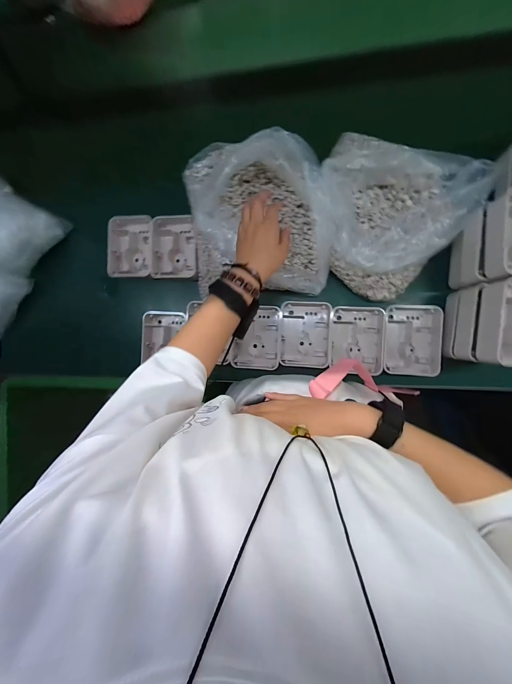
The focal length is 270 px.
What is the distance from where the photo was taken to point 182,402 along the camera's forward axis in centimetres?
30.9

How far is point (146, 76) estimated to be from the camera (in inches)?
29.49

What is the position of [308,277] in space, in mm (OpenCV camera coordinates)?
(100, -122, 511)

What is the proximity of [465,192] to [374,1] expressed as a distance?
0.588 meters

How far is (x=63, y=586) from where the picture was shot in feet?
0.414

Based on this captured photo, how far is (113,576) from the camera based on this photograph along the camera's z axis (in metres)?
0.132

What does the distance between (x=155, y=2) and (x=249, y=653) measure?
1072 millimetres

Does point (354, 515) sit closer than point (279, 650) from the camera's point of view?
No

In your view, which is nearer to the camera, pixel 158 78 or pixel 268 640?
pixel 268 640

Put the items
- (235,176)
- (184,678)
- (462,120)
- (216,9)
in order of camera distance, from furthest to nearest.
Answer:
(462,120) > (216,9) > (235,176) > (184,678)

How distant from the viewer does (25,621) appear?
0.386ft

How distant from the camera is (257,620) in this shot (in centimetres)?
12.6

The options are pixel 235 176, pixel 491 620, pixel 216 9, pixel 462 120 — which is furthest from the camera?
pixel 462 120

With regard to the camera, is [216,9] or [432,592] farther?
[216,9]

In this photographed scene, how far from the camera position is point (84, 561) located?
134mm

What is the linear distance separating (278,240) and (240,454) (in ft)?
1.032

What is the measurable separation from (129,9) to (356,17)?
52.8cm

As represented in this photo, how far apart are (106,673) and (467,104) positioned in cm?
115.6

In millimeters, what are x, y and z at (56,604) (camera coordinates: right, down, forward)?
(-90, 118, 122)

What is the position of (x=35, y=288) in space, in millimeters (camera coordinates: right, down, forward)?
(-526, -128, 649)

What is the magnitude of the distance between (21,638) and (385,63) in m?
1.127

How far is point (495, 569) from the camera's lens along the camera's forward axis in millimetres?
174

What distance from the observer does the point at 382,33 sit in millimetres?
677
